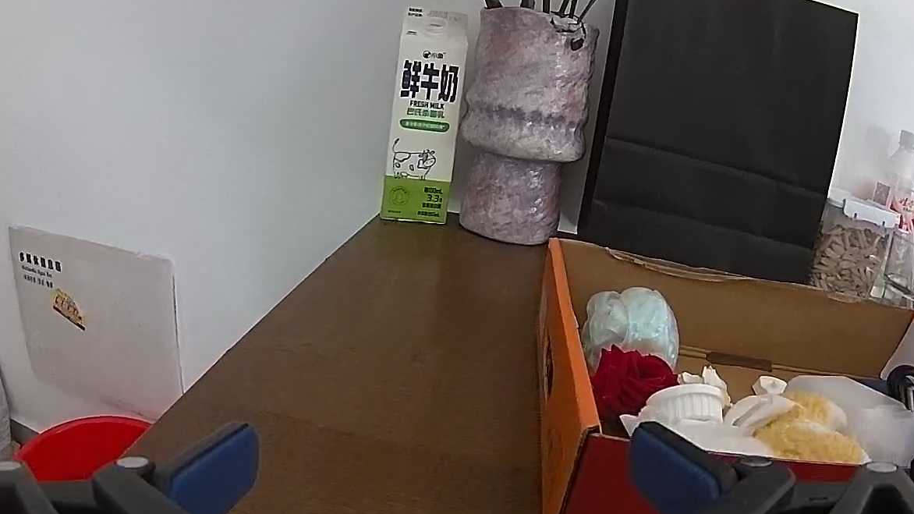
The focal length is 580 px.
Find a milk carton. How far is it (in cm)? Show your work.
Pixel: (420, 132)
Edges: (411, 220), (437, 11)
Apparent size = √((437 - 411)² + (220 - 11)²) = 211 px
Actual size ≈ 22.9 cm
Distance = focal length · actual size / apparent size = 580 · 22.9 / 211 = 62.9 cm
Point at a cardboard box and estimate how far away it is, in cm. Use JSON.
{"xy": [742, 326], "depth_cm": 39.1}
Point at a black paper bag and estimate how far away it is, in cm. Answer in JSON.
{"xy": [724, 93], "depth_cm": 51.6}
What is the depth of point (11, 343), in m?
0.989
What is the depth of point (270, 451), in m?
0.259
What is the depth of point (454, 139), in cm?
60.2
